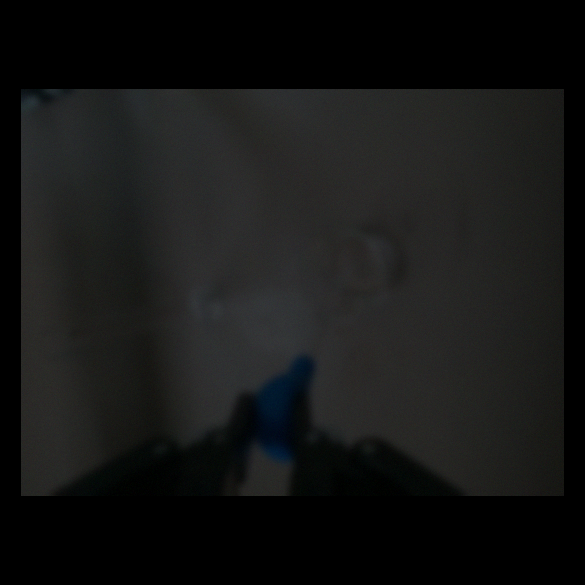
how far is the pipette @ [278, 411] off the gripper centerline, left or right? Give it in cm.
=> 0.2 cm right.
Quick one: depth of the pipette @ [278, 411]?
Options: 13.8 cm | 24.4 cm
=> 13.8 cm
